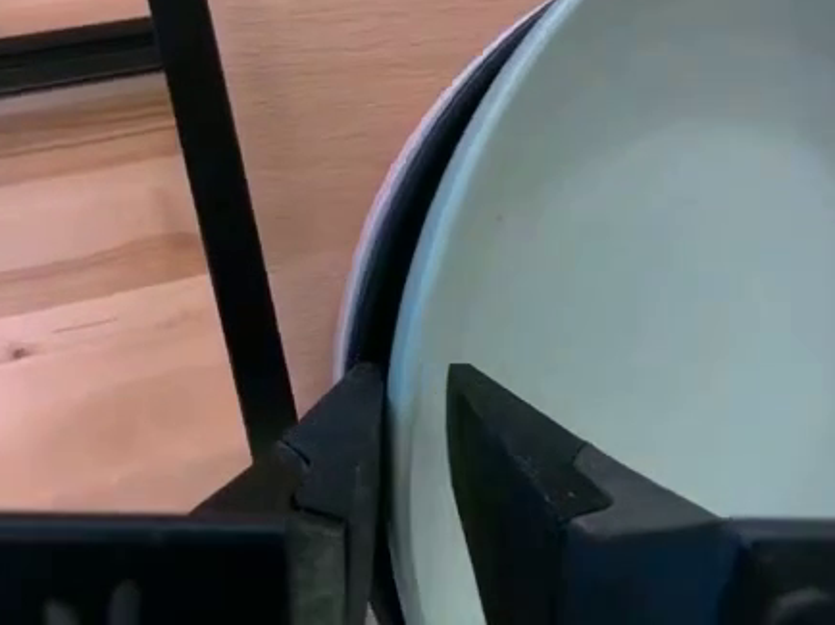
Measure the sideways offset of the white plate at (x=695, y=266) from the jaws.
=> 68 mm to the right.
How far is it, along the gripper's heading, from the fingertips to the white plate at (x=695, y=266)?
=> Around 43 mm.
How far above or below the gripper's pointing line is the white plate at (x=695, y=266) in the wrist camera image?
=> 9 mm up.
